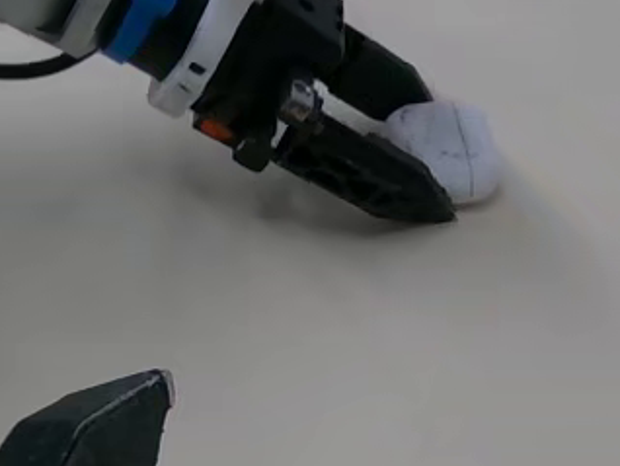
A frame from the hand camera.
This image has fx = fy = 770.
How far apart, point to point, are pixel [305, 283] and pixel [447, 213]? I need it in centimeters.
6.2 centimeters
Pixel [552, 266] and pixel [387, 295]: distance? I need it in centimeters.
6.4 centimeters
Tell me the distance between the camera and pixel [394, 119]. I need it in centimeters.
31.9 centimeters
please estimate depth for pixel [231, 273]
I need it in centimeters.
28.2 centimeters
Under 40 centimeters from the camera, pixel [552, 266]? (Y/N)
Y
Taking depth into account, what's the distance between pixel [373, 336] and pixel [394, 119]? I need it in centimeters.
10.1 centimeters
Tell me the distance between the camera and pixel [387, 295]. I need it in centimeters.
27.3 centimeters
depth of pixel [373, 336]
I need it in centimeters.
26.1 centimeters
